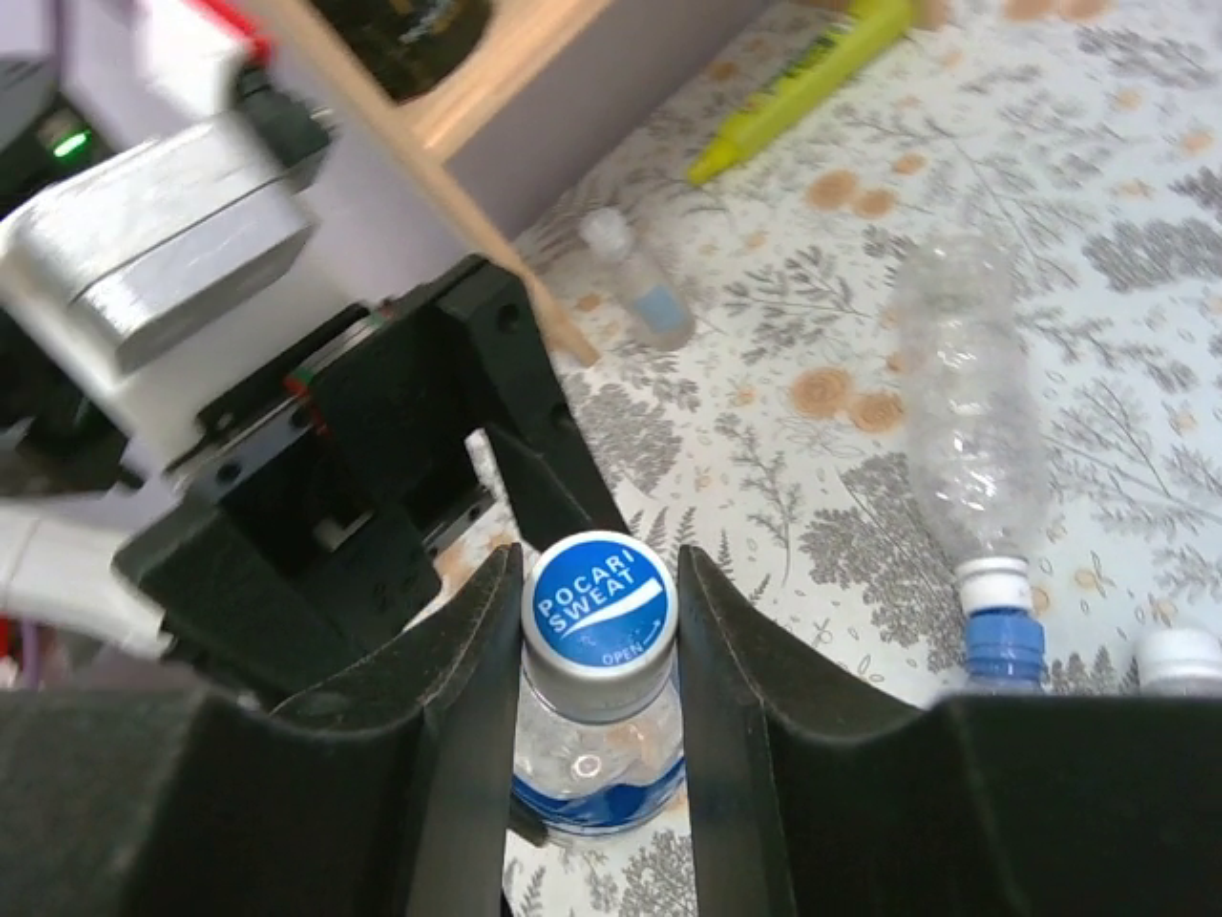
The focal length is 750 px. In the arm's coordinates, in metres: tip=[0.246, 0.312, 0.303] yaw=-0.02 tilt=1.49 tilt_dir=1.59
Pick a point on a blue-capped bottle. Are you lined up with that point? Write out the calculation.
Blue-capped bottle: pixel (600, 717)
Going straight down, the gripper lands at: (604, 563)
Offset right in the image ≈ -0.003 m
Offset up in the image ≈ -0.028 m
Image right, in the arm's axes = (cos(yaw), sin(yaw)) = (cos(-0.02), sin(-0.02)) = (1.000, -0.020)
Image up, in the arm's axes = (-sin(yaw), cos(yaw)) = (0.020, 1.000)
Move = offset right × image right + offset up × image up = -0.003 × (1.000, -0.020) + (-0.028) × (0.020, 1.000) = (-0.004, -0.028) m
Target = tip + move = (0.246, 0.312) + (-0.004, -0.028) = (0.242, 0.284) m
Length of the move = √((-0.004)² + (-0.028)²) = 0.028 m
Lined up (within 0.02 m)? 0.028 ≥ 0.02, so no
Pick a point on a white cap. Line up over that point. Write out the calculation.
White cap: pixel (995, 583)
Going straight down, the gripper lands at: (604, 563)
Offset right in the image ≈ 0.075 m
Offset up in the image ≈ 0.080 m (as if seen from straight overhead; perspective puts the point's pixel below the landing spot)
Image right, in the arm's axes = (cos(yaw), sin(yaw)) = (cos(-0.02), sin(-0.02)) = (1.000, -0.020)
Image up, in the arm's axes = (-sin(yaw), cos(yaw)) = (0.020, 1.000)
Move = offset right × image right + offset up × image up = 0.075 × (1.000, -0.020) + 0.080 × (0.020, 1.000) = (0.077, 0.079) m
Target = tip + move = (0.246, 0.312) + (0.077, 0.079) = (0.323, 0.391) m
Length of the move = √(0.077² + 0.079²) = 0.110 m
Lined up before the move (within 0.02 m)? 0.110 ≥ 0.02, so no
